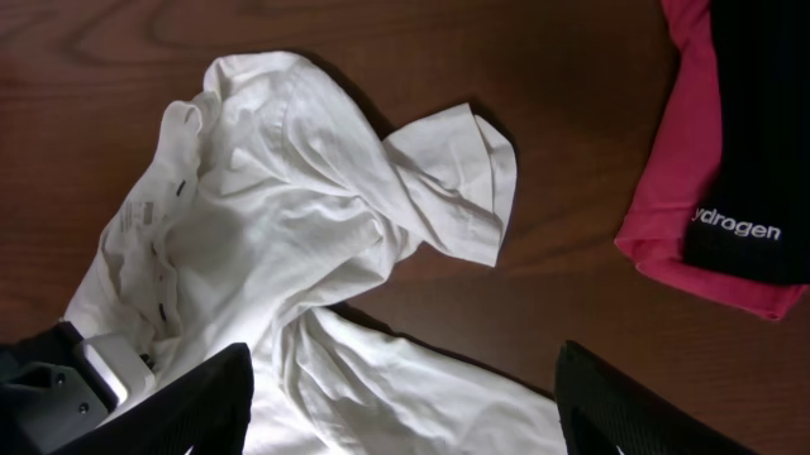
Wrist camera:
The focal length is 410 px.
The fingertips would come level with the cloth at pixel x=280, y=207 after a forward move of 23 centimeters.
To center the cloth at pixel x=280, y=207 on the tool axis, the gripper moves 10 centimeters to the left and 5 centimeters down.
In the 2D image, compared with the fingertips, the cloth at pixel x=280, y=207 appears higher.
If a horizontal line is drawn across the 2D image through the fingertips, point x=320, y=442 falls below it.
